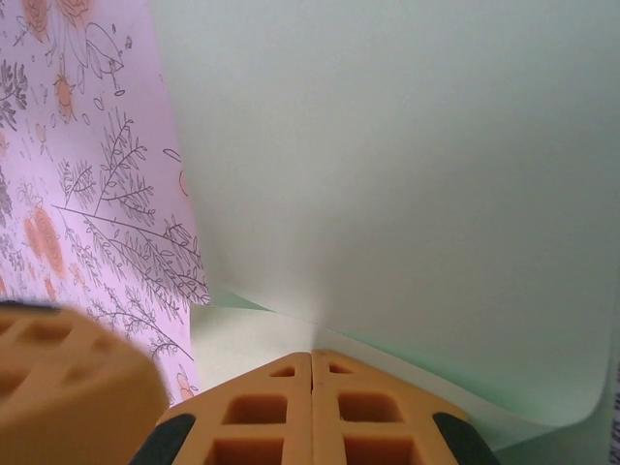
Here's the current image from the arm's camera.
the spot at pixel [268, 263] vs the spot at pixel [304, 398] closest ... the spot at pixel [304, 398]
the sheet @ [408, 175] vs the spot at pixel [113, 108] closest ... the sheet @ [408, 175]
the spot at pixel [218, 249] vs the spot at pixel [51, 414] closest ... the spot at pixel [51, 414]
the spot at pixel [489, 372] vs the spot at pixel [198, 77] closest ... the spot at pixel [489, 372]
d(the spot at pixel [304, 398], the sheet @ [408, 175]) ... 4cm
